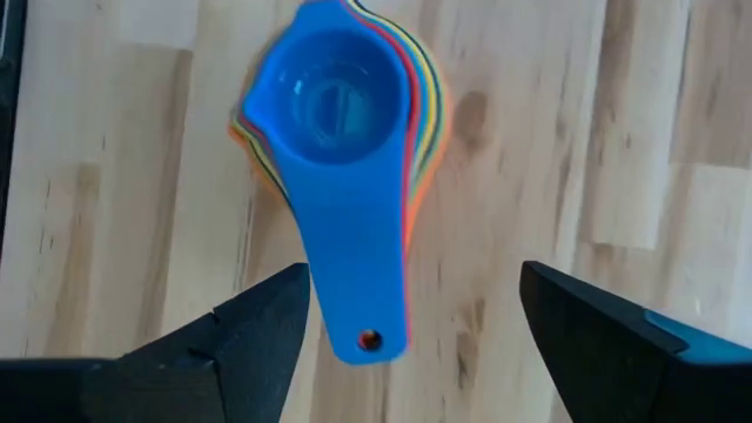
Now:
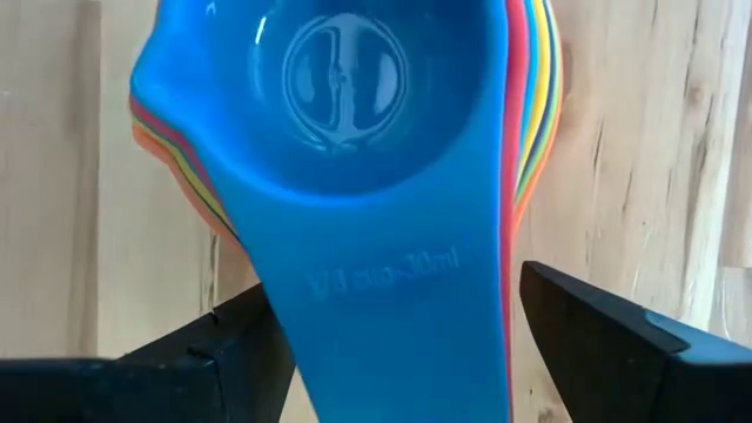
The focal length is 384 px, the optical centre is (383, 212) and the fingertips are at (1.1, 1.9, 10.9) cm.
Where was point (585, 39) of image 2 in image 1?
[495, 93]
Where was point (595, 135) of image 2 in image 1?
[499, 152]
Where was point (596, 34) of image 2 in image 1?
[502, 90]
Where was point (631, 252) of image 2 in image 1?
[520, 229]
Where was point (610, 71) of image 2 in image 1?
[510, 113]
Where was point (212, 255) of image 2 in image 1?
[246, 232]
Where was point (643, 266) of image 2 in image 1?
[527, 238]
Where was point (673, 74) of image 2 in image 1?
[549, 117]
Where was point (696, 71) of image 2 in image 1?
[562, 116]
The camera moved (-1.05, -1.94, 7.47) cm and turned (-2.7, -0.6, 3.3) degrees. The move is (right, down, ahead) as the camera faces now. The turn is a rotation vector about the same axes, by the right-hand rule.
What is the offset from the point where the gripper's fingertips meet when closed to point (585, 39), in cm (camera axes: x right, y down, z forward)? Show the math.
Match in image 1: (495, 93)
Lens distortion: small
Without the rotation = (495, 93) rotated by (2.7, 0.6, -3.3) degrees = (494, 66)
Parallax in x = 494 - 585 = -91 px
Pixels from centre = 494 - 383 = 111 px
Depth = (focal length * move right - pixels from centre * move ahead) / parallax = (384 * (-1.05) - 111 * 7.47) / (-91) = (-403.2 - 829.17) / (-91) = -1232.37 / (-91) = 13.5 cm
Right of the camera: about 7.2 cm
Down from the camera: about -6.2 cm
From the fingertips = (right, down, depth) - fingertips = (7.2, -6.2, 13.5) - (1.1, 1.9, 10.9) = (6.1, -8.1, 2.6) cm
If I closed now, would that point be between the fingertips? no
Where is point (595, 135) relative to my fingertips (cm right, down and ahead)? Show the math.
Match in image 1: (499, 152)
Lens distortion: small
Without the rotation = (499, 152) rotated by (2.7, 0.6, -3.3) degrees = (500, 126)
Parallax in x = 500 - 595 = -95 px
Pixels from centre = 500 - 383 = 117 px
Depth = (focal length * move right - pixels from centre * move ahead) / parallax = (384 * (-1.05) - 117 * 7.47) / (-95) = (-403.2 - 873.99) / (-95) = -1277.19 / (-95) = 13.4 cm
Right of the camera = (x - centre x) * depth / focal length = (595 - 383) * 13.4 / 384 = 7.4 cm
Down from the camera = (y - centre y) * depth / focal length = (135 - 212) * 13.4 / 384 = -2.7 cm
From the fingertips = (right, down, depth) - fingertips = (7.4, -2.7, 13.4) - (1.1, 1.9, 10.9) = (6.3, -4.6, 2.5) cm
If I closed now, would that point be between the fingertips? no
